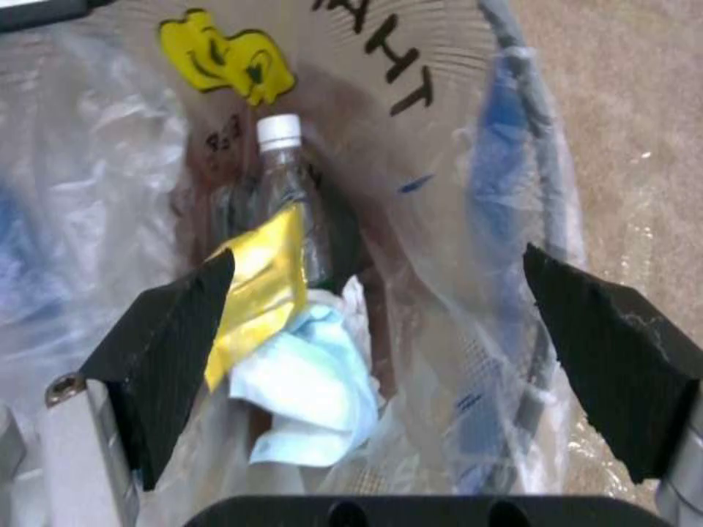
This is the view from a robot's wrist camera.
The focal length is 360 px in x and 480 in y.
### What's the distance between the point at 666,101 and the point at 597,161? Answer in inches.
6.9 inches

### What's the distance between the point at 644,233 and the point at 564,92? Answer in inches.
8.6 inches

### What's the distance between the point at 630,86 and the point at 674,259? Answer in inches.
9.7 inches

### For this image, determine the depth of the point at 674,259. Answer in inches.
22.2 inches

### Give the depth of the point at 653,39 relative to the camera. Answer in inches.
26.4 inches

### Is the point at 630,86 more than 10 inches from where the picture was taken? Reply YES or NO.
YES

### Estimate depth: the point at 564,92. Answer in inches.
24.7 inches

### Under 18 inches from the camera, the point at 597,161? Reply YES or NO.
NO

